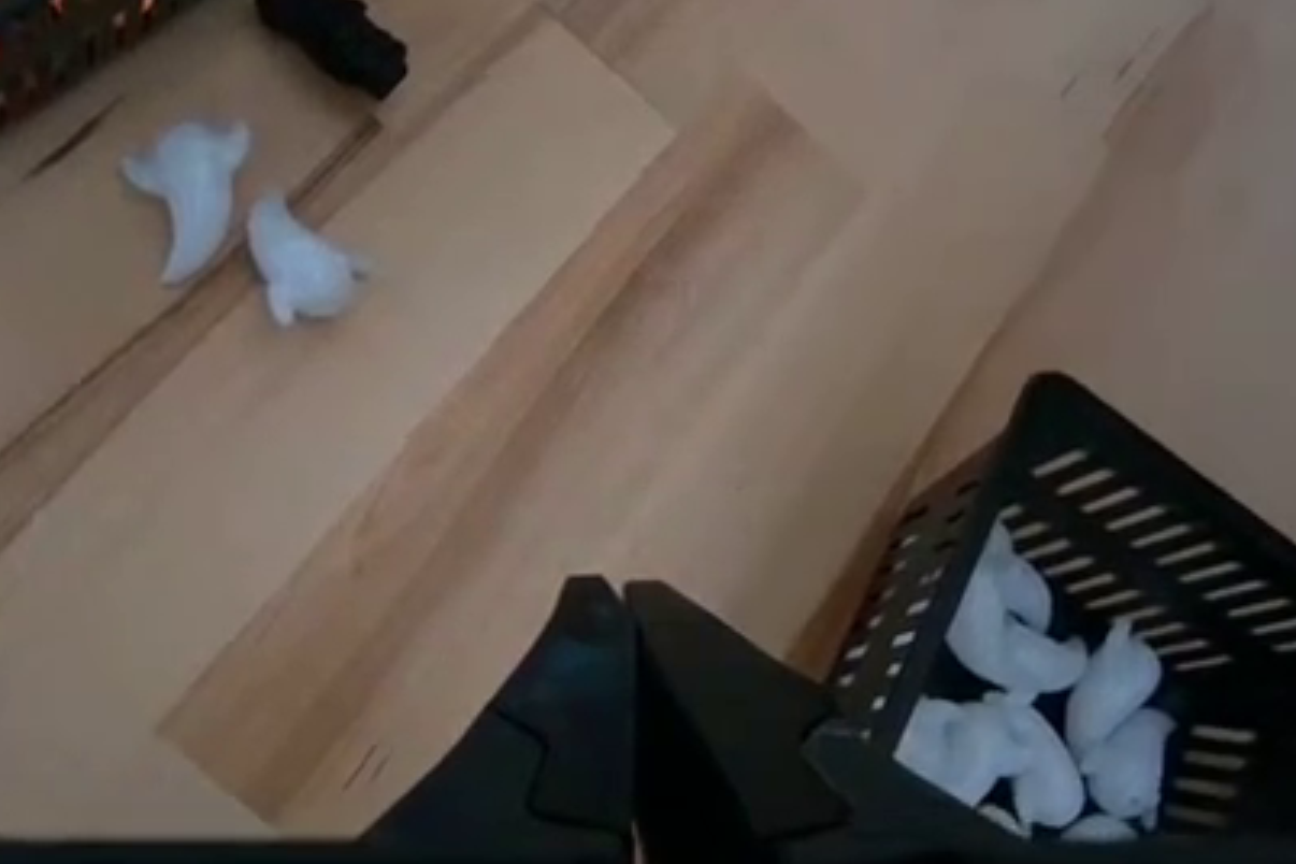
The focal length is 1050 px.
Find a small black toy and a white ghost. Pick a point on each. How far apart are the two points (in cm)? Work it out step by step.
Small black toy: at (320, 17), depth ≈ 21.9 cm
White ghost: at (191, 162), depth ≈ 20.8 cm
Difference across the image ≈ 4.1 cm
Depth difference = 21.9 - 20.8 = 1.1 cm
Distance = sqrt(difference across the image^2 + depth difference^2) = sqrt(4.1^2 + 1.1^2) = 4.2 cm
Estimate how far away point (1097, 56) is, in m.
0.295
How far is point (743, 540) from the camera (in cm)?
23.3
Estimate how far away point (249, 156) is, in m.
0.220
